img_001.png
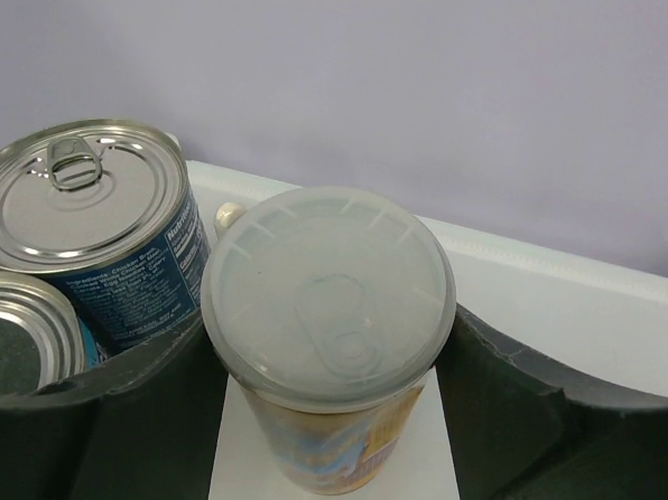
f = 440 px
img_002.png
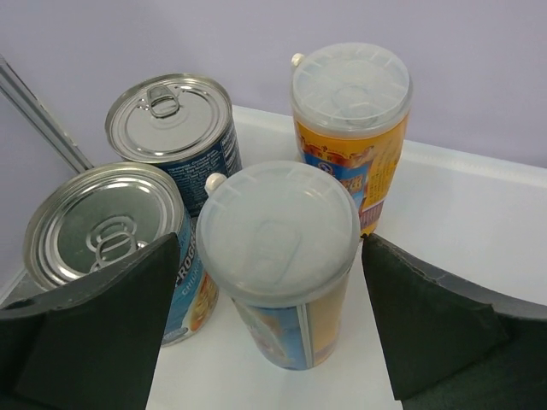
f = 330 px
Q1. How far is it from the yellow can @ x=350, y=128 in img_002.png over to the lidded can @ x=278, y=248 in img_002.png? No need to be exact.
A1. The distance from the yellow can @ x=350, y=128 in img_002.png to the lidded can @ x=278, y=248 in img_002.png is 0.08m.

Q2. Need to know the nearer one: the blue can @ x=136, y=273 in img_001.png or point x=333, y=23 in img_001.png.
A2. Comparing the blue can @ x=136, y=273 in img_001.png with point x=333, y=23 in img_001.png, the nearer to the camera is the blue can @ x=136, y=273 in img_001.png.

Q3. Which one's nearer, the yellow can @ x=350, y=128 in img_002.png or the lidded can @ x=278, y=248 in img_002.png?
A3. Looking at the yellow can @ x=350, y=128 in img_002.png and the lidded can @ x=278, y=248 in img_002.png, what sits nearer the lens is the lidded can.

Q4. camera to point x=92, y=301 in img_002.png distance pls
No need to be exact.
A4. The range from the camera to point x=92, y=301 in img_002.png is 0.08m.

